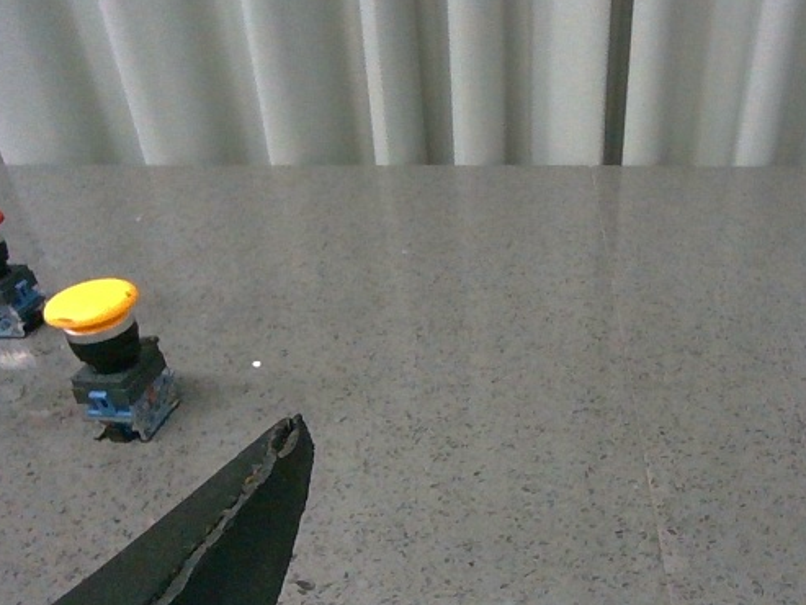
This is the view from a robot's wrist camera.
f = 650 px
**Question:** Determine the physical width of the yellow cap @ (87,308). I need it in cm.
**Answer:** around 3.8 cm

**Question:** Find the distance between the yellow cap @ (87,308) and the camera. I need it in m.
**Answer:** around 0.283 m

